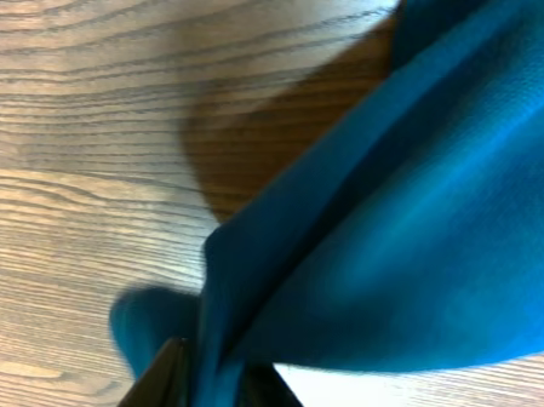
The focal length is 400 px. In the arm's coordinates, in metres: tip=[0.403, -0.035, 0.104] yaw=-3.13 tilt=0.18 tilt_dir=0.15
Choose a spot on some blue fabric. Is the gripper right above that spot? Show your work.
Blue fabric: pixel (405, 261)
Spot straight below the gripper: (254, 185)
Error right in the image ~ 0.065 m
Error up in the image ~ -0.012 m
Image right, in the arm's axes = (cos(yaw), sin(yaw)) = (cos(-3.13), sin(-3.13)) = (-1.000, -0.012)
Image up, in the arm's axes = (-sin(yaw), cos(yaw)) = (0.012, -1.000)
Move = error right * image right + error up * image up = 0.065 * (-1.000, -0.012) + (-0.012) * (0.012, -1.000) = (-0.065, 0.011) m
New position = tip + move = (0.403, -0.035) + (-0.065, 0.011) = (0.338, -0.024) m
Distance to move = sqrt((-0.065)**2 + 0.011**2) = 0.066 m
Lined up (within 0.02 m)? 0.066 >= 0.02, so no
